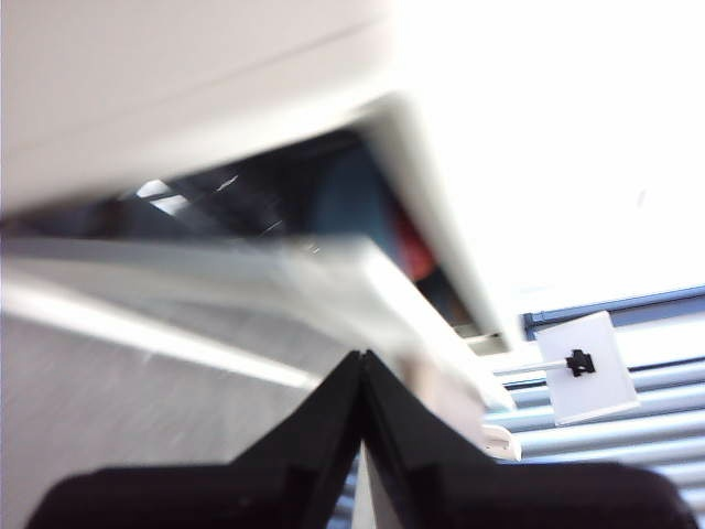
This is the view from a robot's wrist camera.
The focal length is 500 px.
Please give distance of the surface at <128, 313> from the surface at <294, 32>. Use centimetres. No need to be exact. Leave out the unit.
18
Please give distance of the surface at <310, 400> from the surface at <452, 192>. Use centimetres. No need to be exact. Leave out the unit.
11
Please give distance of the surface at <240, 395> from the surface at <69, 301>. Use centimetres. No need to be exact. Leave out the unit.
20
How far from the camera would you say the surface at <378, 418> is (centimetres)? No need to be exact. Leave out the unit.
10
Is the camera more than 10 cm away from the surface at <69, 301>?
yes
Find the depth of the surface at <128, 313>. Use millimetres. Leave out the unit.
245
